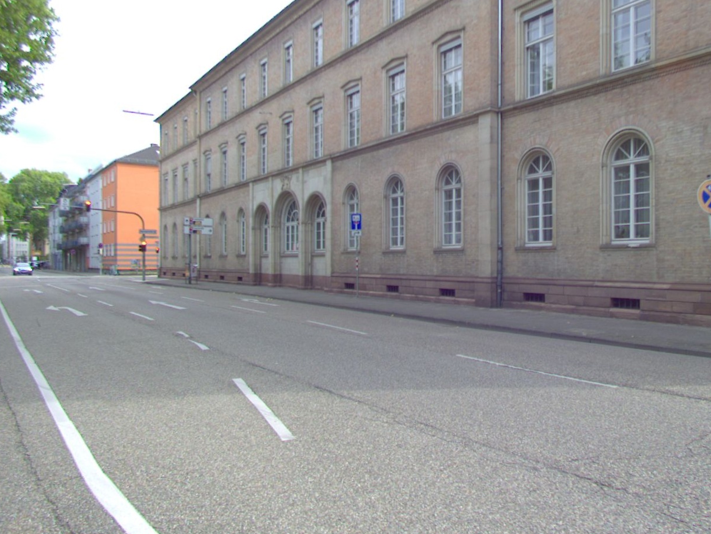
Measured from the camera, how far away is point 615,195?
564 inches

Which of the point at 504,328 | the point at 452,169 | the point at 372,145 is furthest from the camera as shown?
the point at 372,145

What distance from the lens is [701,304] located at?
12.1 meters

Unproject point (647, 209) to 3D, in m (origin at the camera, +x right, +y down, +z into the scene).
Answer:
(7.32, -1.39, 13.95)

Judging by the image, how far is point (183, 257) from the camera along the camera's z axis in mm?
48103

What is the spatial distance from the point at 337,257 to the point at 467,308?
9.05 m

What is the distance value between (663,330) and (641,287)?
1.97 metres

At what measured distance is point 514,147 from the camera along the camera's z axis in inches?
672

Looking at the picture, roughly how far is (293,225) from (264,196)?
3176 millimetres

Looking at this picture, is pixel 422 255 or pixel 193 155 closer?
pixel 422 255

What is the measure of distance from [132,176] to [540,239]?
201 ft

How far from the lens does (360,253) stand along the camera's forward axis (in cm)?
2412

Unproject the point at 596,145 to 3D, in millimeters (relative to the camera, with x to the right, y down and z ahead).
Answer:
(6221, -3053, 14520)

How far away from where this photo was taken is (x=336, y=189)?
2592 centimetres

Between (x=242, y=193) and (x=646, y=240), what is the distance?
2634 centimetres

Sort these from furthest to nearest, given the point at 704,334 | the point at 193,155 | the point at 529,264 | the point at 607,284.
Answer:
the point at 193,155, the point at 529,264, the point at 607,284, the point at 704,334

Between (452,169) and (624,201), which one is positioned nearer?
(624,201)

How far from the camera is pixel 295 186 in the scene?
96.6 ft

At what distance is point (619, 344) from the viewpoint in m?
10.7

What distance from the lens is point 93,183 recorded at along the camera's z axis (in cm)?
8163

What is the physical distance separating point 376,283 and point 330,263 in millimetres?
3875

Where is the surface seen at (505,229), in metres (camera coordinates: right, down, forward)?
(4.56, -1.12, 17.39)
